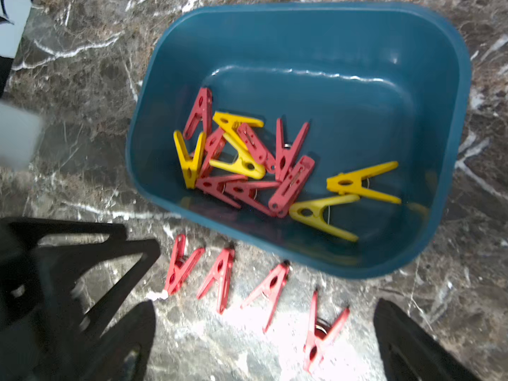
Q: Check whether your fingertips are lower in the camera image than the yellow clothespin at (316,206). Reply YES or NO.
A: YES.
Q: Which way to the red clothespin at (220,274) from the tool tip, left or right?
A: Left.
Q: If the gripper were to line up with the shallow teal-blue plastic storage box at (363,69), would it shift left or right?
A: Right.
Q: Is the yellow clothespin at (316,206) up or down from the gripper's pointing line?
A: Down.
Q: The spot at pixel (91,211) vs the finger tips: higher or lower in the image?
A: Higher.
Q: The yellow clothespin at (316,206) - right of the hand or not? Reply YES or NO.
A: YES.
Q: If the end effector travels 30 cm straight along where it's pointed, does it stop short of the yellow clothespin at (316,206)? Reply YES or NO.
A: NO.
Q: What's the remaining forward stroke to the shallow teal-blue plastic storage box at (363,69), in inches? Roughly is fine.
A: Approximately 6 in.
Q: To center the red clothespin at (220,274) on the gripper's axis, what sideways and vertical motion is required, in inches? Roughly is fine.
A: Left 2 in, down 4 in.
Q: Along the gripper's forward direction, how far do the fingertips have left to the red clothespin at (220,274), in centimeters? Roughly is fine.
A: Approximately 10 cm.
